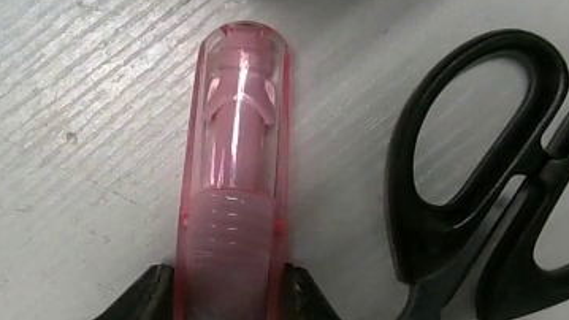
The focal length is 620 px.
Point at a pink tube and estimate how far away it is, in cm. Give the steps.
Pixel: (230, 206)
Endpoints: (179, 205), (286, 212)
Apparent size = √((286 - 179)² + (212 - 205)²) = 107 px
True size ≈ 2.5 cm
Distance = focal length × true size / apparent size = 620 × 2.5 / 107 = 14.5 cm
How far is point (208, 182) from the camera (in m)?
0.141
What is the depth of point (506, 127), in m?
0.147
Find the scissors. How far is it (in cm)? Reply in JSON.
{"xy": [469, 270], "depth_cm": 14.9}
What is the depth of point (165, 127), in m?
0.147
